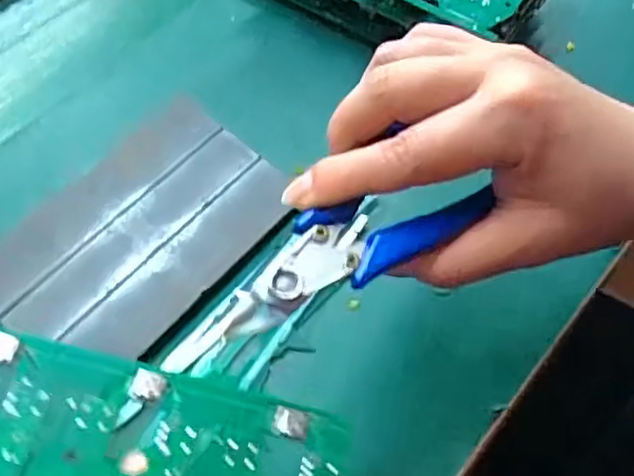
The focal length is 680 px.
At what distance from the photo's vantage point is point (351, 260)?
225 mm

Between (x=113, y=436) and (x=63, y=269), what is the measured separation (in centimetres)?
14.2

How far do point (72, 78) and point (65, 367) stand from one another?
0.817 ft

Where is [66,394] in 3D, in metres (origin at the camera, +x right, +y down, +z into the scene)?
(-0.080, 0.050, 0.226)

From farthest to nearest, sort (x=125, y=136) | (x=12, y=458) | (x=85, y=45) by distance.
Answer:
(x=85, y=45) → (x=125, y=136) → (x=12, y=458)

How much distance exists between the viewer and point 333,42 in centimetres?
42.5

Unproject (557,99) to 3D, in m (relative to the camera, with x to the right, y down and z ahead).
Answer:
(0.076, -0.044, 0.209)

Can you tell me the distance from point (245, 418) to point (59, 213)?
18.7 cm

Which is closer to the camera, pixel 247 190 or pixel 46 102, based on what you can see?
pixel 247 190

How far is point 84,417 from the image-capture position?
0.736 feet

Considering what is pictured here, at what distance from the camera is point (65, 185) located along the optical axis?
1.246 ft

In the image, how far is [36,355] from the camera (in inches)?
8.99

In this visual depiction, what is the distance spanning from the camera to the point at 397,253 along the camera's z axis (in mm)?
235

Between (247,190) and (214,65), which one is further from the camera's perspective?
(214,65)

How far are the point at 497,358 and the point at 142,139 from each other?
22.7 centimetres

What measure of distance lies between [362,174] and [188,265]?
14.7 centimetres

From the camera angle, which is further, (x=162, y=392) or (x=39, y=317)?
(x=39, y=317)

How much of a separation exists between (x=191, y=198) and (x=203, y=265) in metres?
0.04

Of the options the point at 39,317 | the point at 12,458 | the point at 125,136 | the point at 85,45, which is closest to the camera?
the point at 12,458

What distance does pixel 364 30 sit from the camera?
1.352ft

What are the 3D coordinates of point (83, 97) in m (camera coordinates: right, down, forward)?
(-0.142, -0.086, 0.412)

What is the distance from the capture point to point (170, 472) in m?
0.22

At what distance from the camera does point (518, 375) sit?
32.3 centimetres
